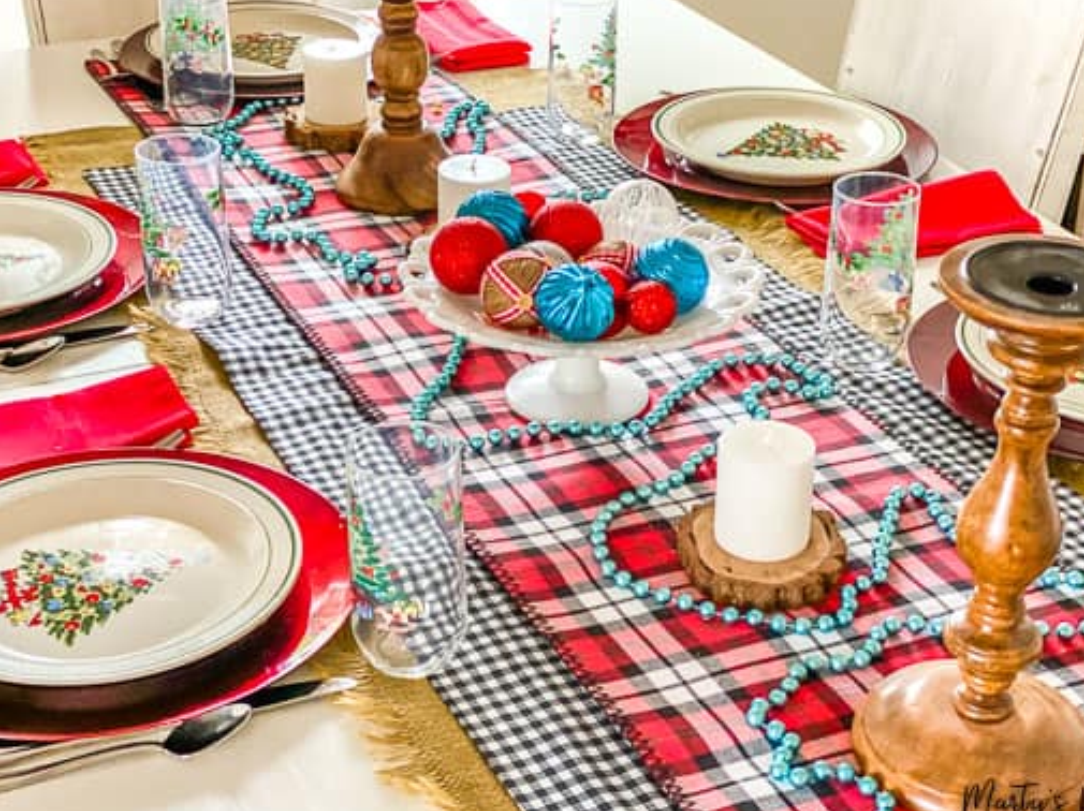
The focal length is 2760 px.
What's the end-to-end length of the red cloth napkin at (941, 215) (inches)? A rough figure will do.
9 inches

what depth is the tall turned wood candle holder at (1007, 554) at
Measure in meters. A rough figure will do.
1.70 meters

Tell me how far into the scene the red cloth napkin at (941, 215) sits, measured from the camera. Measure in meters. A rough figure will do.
2.52 meters

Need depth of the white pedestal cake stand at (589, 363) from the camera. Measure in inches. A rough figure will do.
87 inches

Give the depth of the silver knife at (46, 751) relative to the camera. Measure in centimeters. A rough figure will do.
180 centimeters

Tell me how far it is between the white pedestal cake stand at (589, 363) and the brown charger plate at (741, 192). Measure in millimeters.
435 millimeters

